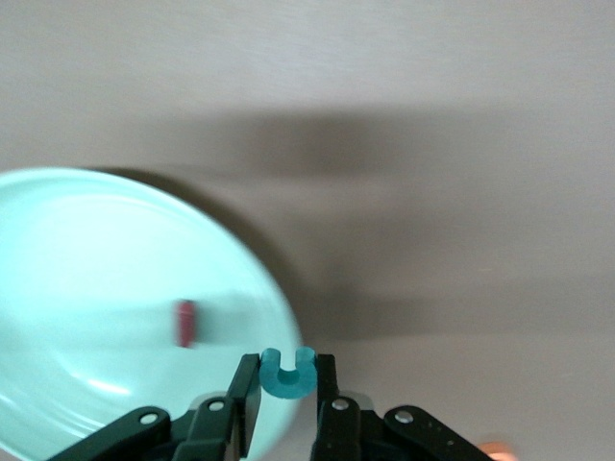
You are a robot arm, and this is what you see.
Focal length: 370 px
Checking: how far is the green plate at 77,288 from pixel 362,109?
=> about 6.8 inches
Pixel 249,91 and the green plate at 77,288: which is further from the camera?
=> the green plate at 77,288
Check if pixel 362,109 is closer to camera than pixel 579,378.
=> yes
